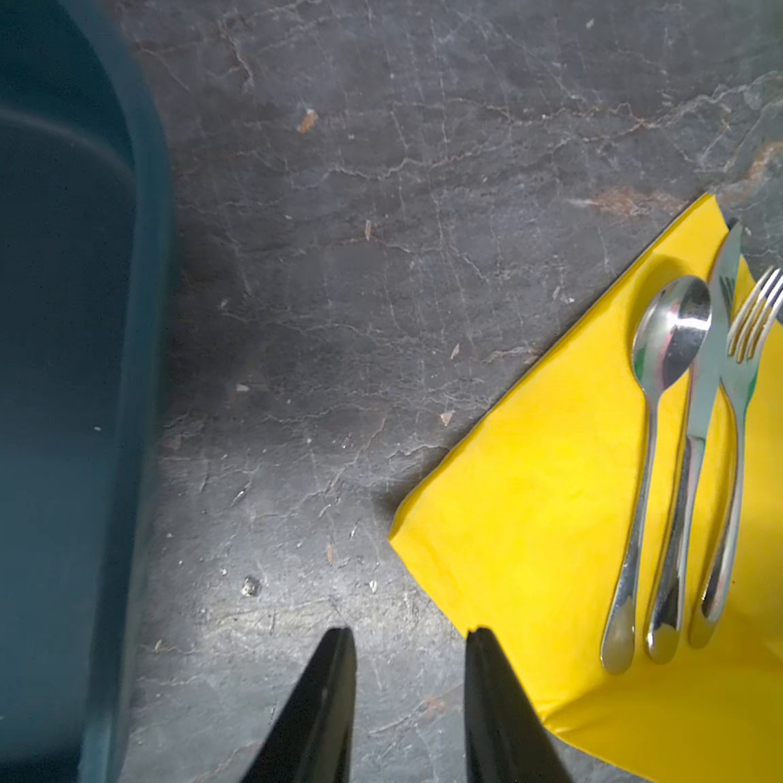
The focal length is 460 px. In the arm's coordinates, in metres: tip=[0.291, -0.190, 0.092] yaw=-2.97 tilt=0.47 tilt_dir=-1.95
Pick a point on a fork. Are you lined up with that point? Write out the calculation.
Fork: at (756, 318)
Where the gripper would land: (343, 525)
Gap right in the image ≈ 0.191 m
Gap up in the image ≈ 0.076 m
Image right, in the arm's axes = (cos(yaw), sin(yaw)) = (cos(-2.97), sin(-2.97)) = (-0.985, -0.171)
Image up, in the arm's axes = (-sin(yaw), cos(yaw)) = (0.171, -0.985)
Move = gap right · image right + gap up · image up = 0.191 · (-0.985, -0.171) + 0.076 · (0.171, -0.985) = (-0.175, -0.108) m
Target = tip + move = (0.291, -0.190) + (-0.175, -0.108) = (0.116, -0.298) m
Length of the move = √((-0.175)² + (-0.108)²) = 0.206 m
Lined up (within 0.02 m)? 0.206 ≥ 0.02, so no
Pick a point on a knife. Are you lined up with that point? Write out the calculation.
Knife: at (706, 372)
Where the gripper would land: (343, 525)
Gap right in the image ≈ 0.163 m
Gap up in the image ≈ 0.052 m
Image right, in the arm's axes = (cos(yaw), sin(yaw)) = (cos(-2.97), sin(-2.97)) = (-0.985, -0.171)
Image up, in the arm's axes = (-sin(yaw), cos(yaw)) = (0.171, -0.985)
Move = gap right · image right + gap up · image up = 0.163 · (-0.985, -0.171) + 0.052 · (0.171, -0.985) = (-0.152, -0.079) m
Target = tip + move = (0.291, -0.190) + (-0.152, -0.079) = (0.139, -0.269) m
Length of the move = √((-0.152)² + (-0.079)²) = 0.171 m
Lined up (within 0.02 m)? 0.171 ≥ 0.02, so no
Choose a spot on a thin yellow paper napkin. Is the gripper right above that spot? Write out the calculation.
Thin yellow paper napkin: at (510, 529)
Where the gripper would land: (343, 525)
Gap right in the image ≈ 0.068 m
Gap up in the image ≈ -0.007 m
Image right, in the arm's axes = (cos(yaw), sin(yaw)) = (cos(-2.97), sin(-2.97)) = (-0.985, -0.171)
Image up, in the arm's axes = (-sin(yaw), cos(yaw)) = (0.171, -0.985)
Move = gap right · image right + gap up · image up = 0.068 · (-0.985, -0.171) + (-0.007) · (0.171, -0.985) = (-0.068, -0.005) m
Target = tip + move = (0.291, -0.190) + (-0.068, -0.005) = (0.223, -0.195) m
Length of the move = √((-0.068)² + (-0.005)²) = 0.068 m
Lined up (within 0.02 m)? 0.068 ≥ 0.02, so no
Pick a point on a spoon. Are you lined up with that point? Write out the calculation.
Spoon: at (678, 316)
Where the gripper would land: (343, 525)
Gap right in the image ≈ 0.138 m
Gap up in the image ≈ 0.075 m
Image right, in the arm's axes = (cos(yaw), sin(yaw)) = (cos(-2.97), sin(-2.97)) = (-0.985, -0.171)
Image up, in the arm's axes = (-sin(yaw), cos(yaw)) = (0.171, -0.985)
Move = gap right · image right + gap up · image up = 0.138 · (-0.985, -0.171) + 0.075 · (0.171, -0.985) = (-0.123, -0.097) m
Target = tip + move = (0.291, -0.190) + (-0.123, -0.097) = (0.168, -0.287) m
Length of the move = √((-0.123)² + (-0.097)²) = 0.157 m
Lined up (within 0.02 m)? 0.157 ≥ 0.02, so no
